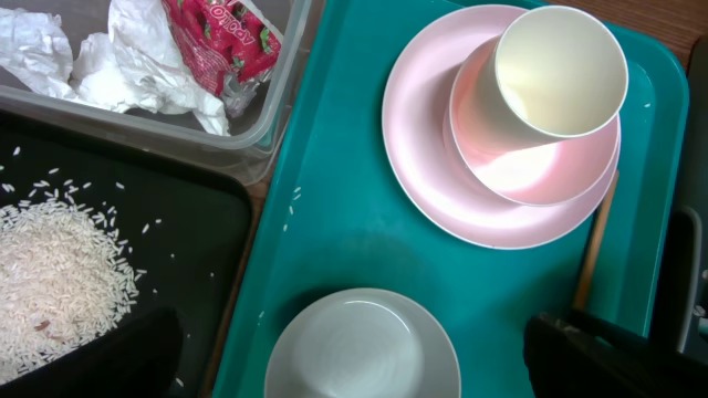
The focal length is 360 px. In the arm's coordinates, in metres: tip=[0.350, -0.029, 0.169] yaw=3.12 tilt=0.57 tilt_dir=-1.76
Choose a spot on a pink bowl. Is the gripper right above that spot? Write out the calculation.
Pink bowl: at (542, 176)
Going straight down, the gripper lands at: (329, 268)
Gap right in the image ~ 0.164 m
Gap up in the image ~ 0.072 m
Image right, in the arm's axes = (cos(yaw), sin(yaw)) = (cos(3.12), sin(3.12)) = (-1.000, 0.022)
Image up, in the arm's axes = (-sin(yaw), cos(yaw)) = (-0.022, -1.000)
Move = gap right * image right + gap up * image up = 0.164 * (-1.000, 0.022) + 0.072 * (-0.022, -1.000) = (-0.166, -0.068) m
Goal = tip + move = (0.350, -0.029) + (-0.166, -0.068) = (0.184, -0.097) m
Distance to move = sqrt((-0.166)**2 + (-0.068)**2) = 0.179 m
Lined up (within 0.02 m)? 0.179 >= 0.02, so no
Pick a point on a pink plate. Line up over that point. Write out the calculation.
Pink plate: at (498, 224)
Going straight down, the gripper lands at: (329, 268)
Gap right in the image ~ 0.127 m
Gap up in the image ~ 0.034 m
Image right, in the arm's axes = (cos(yaw), sin(yaw)) = (cos(3.12), sin(3.12)) = (-1.000, 0.022)
Image up, in the arm's axes = (-sin(yaw), cos(yaw)) = (-0.022, -1.000)
Move = gap right * image right + gap up * image up = 0.127 * (-1.000, 0.022) + 0.034 * (-0.022, -1.000) = (-0.128, -0.031) m
Goal = tip + move = (0.350, -0.029) + (-0.128, -0.031) = (0.222, -0.060) m
Distance to move = sqrt((-0.128)**2 + (-0.031)**2) = 0.132 m
Lined up before moving (within 0.02 m)? 0.132 >= 0.02, so no
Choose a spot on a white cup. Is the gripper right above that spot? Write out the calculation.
White cup: at (554, 76)
Going straight down, the gripper lands at: (329, 268)
Gap right in the image ~ 0.137 m
Gap up in the image ~ 0.125 m
Image right, in the arm's axes = (cos(yaw), sin(yaw)) = (cos(3.12), sin(3.12)) = (-1.000, 0.022)
Image up, in the arm's axes = (-sin(yaw), cos(yaw)) = (-0.022, -1.000)
Move = gap right * image right + gap up * image up = 0.137 * (-1.000, 0.022) + 0.125 * (-0.022, -1.000) = (-0.140, -0.122) m
Goal = tip + move = (0.350, -0.029) + (-0.140, -0.122) = (0.210, -0.151) m
Distance to move = sqrt((-0.140)**2 + (-0.122)**2) = 0.186 m
Lined up (within 0.02 m)? 0.186 >= 0.02, so no
